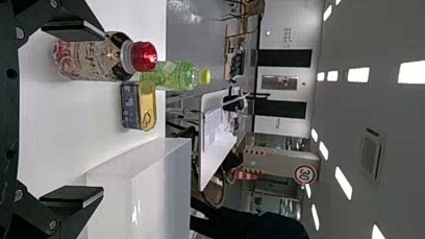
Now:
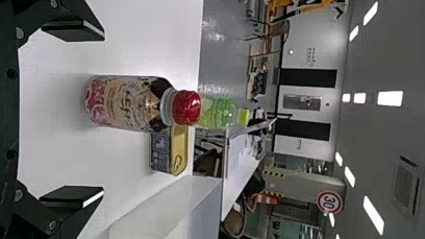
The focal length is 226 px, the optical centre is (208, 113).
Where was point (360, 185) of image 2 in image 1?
[333, 157]
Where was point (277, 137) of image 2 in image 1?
[257, 117]
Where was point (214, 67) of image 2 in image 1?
[190, 48]
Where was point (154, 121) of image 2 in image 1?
[116, 68]
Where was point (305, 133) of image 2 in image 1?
[283, 112]
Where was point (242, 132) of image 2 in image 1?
[217, 106]
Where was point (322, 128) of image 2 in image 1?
[299, 107]
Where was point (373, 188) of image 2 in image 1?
[343, 159]
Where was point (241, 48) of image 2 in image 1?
[217, 28]
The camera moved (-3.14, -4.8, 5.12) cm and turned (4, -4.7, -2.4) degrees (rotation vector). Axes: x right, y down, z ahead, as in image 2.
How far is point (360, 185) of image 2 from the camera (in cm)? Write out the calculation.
Match in image 1: (333, 157)
Lens distortion: small
Corrected for the turn = (333, 157) rotated by (-4, 4.7, 2.4) degrees = (358, 182)
Parallax in y = 182 − 185 = -3 px, too small to triangulate
Depth by eye ≈ 508.5 cm
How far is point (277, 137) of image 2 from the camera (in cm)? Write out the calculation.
Match in image 1: (257, 117)
Lens distortion: small
Corrected for the turn = (257, 117) rotated by (-4, 4.7, 2.4) degrees = (276, 136)
Parallax in x = 276 − 277 = -1 px, too small to triangulate
Depth by eye ≈ 759.2 cm
